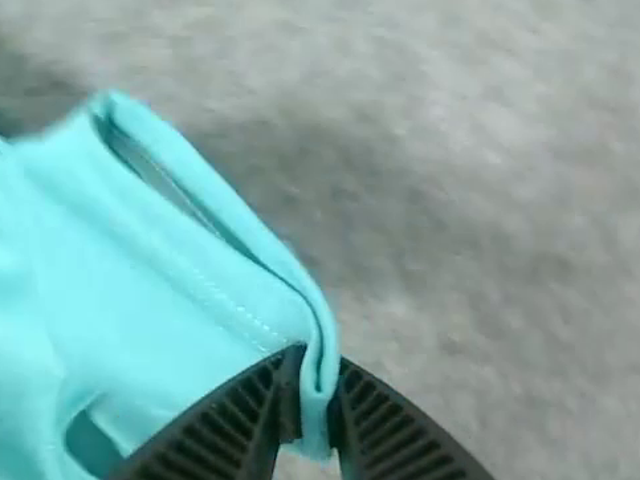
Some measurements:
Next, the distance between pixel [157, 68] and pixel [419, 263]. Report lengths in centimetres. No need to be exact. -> Straight line: 14 cm.
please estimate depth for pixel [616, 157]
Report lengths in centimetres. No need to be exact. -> 29 cm, roughly.
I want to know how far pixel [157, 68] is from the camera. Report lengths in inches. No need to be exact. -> About 10 in from the camera.
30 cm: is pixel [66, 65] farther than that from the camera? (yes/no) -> No.
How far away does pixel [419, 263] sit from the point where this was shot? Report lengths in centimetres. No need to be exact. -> It's about 28 cm away.
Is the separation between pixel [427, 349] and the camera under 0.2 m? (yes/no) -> No.
